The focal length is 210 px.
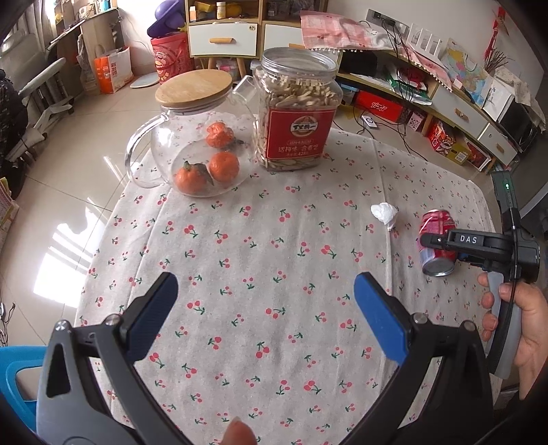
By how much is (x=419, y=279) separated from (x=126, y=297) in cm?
36.1

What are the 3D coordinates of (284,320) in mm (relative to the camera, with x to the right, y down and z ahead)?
(19, 103, 188)

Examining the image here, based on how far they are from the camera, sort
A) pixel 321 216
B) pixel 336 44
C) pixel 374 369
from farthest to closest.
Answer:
pixel 336 44, pixel 321 216, pixel 374 369

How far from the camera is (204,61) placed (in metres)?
0.935

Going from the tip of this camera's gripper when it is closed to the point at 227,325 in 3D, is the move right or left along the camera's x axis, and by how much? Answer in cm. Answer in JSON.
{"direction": "left", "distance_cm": 3.6}

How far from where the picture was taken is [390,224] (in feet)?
0.763

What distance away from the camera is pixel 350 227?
0.243m

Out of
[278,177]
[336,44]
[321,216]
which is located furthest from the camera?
[336,44]

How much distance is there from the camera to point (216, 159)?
0.216 metres

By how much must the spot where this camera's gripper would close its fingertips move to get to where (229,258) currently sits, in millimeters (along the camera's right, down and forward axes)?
(-37, 11, 87)

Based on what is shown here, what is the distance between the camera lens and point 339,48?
680 millimetres

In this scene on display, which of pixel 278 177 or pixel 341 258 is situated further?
pixel 278 177

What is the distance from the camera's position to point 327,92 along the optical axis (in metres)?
0.191

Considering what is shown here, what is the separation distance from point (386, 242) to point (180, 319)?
254 millimetres

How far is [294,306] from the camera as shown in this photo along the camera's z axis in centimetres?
19.6

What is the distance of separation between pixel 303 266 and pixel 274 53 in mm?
236

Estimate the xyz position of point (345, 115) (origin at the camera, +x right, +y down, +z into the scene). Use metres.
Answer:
(0.407, -0.506, 0.931)

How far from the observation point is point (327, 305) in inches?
7.75

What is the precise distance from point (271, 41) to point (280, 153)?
0.883 metres

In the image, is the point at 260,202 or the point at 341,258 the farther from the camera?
the point at 260,202

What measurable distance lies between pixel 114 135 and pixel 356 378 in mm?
1254

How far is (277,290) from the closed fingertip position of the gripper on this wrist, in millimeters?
85

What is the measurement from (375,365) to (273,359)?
114 mm

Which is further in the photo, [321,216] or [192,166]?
[321,216]

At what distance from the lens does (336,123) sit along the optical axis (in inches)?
35.06

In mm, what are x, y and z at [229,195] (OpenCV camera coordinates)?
(-44, -24, 256)

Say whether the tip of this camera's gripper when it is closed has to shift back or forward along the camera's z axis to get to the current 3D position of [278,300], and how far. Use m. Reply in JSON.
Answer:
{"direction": "forward", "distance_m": 0.068}
